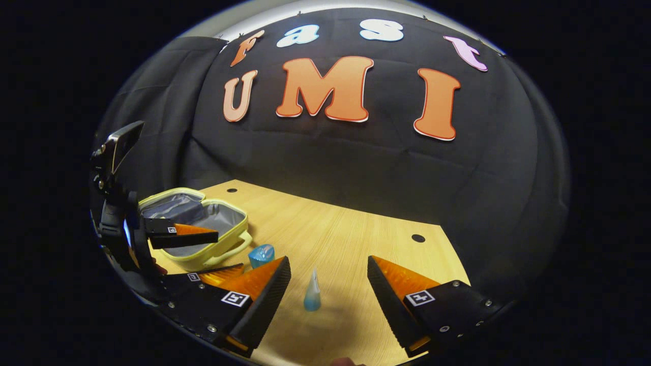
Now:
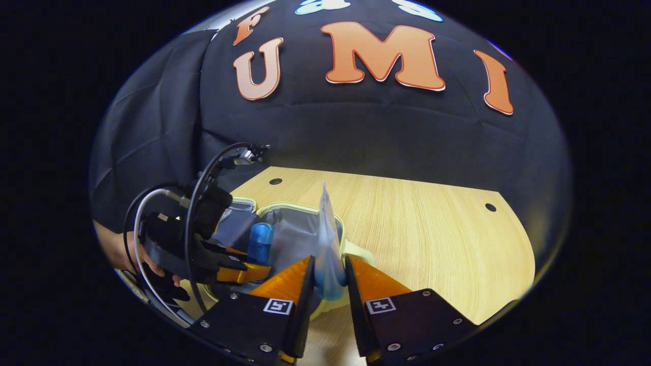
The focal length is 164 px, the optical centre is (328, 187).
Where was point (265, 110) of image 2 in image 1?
[236, 131]
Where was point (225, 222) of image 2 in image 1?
[181, 206]
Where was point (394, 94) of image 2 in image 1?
[323, 127]
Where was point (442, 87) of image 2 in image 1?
[365, 118]
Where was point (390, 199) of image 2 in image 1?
[306, 215]
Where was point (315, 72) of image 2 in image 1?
[271, 105]
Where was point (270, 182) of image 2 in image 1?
[228, 190]
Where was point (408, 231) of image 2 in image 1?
[303, 239]
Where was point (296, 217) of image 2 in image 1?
[227, 213]
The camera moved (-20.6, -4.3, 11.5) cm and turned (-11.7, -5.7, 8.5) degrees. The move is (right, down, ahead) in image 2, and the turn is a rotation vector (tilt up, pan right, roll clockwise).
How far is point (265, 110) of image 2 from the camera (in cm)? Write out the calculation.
In image 1: (236, 131)
Lens distortion: too large to triangulate
Depth ≈ 53.9 cm
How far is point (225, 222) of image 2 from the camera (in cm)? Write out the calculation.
In image 1: (181, 206)
Lens distortion: too large to triangulate
Depth ≈ 34.7 cm
